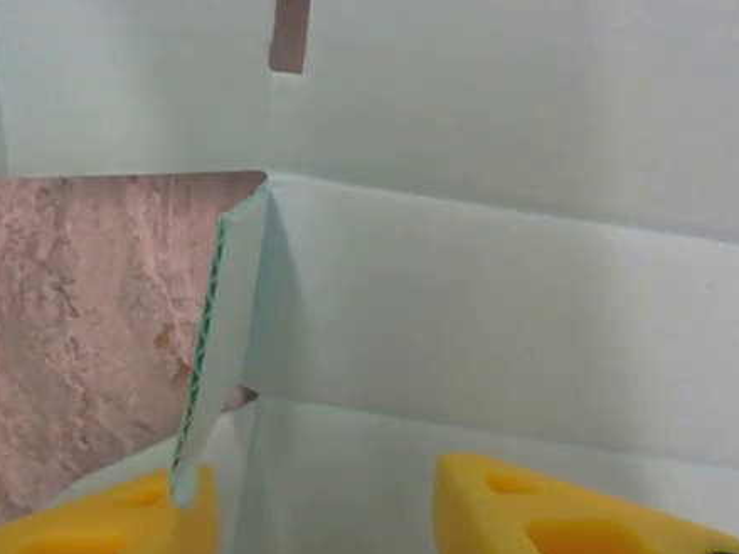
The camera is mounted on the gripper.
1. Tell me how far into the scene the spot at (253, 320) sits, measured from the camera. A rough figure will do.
About 11 centimeters
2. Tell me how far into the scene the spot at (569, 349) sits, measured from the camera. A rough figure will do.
About 11 centimeters
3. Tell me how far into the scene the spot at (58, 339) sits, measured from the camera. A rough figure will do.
About 11 centimeters
